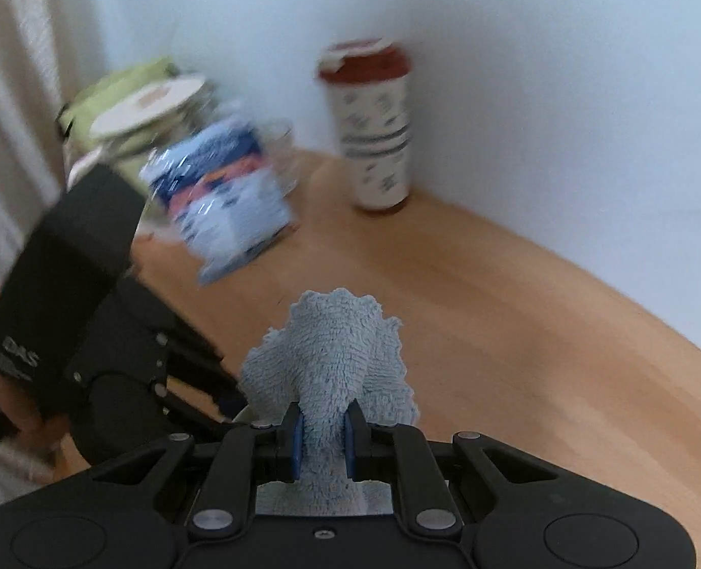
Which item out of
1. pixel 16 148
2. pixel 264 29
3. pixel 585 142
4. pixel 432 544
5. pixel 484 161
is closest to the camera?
pixel 432 544

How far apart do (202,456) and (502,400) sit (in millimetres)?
242

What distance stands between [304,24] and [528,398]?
47.5 cm

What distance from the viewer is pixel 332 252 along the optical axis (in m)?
0.402

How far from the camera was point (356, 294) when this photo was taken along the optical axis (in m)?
0.356

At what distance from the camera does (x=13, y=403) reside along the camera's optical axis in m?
0.108

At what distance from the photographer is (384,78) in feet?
1.006

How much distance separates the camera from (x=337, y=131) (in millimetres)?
364

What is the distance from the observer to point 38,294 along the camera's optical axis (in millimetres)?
90

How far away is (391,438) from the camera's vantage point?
91 millimetres

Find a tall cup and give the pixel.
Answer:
(373, 130)

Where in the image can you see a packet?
[223, 196]

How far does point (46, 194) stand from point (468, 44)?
1.052 meters

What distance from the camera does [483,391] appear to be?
269 mm

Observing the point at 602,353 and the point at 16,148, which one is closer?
the point at 602,353

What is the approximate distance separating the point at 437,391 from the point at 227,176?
11.69 inches

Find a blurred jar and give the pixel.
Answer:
(142,120)

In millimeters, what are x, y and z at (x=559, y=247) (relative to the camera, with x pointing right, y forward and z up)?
(213, 348, 43)

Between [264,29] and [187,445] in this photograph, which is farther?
[264,29]

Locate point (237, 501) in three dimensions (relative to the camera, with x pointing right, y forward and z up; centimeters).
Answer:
(-1.9, 5.6, -3.7)
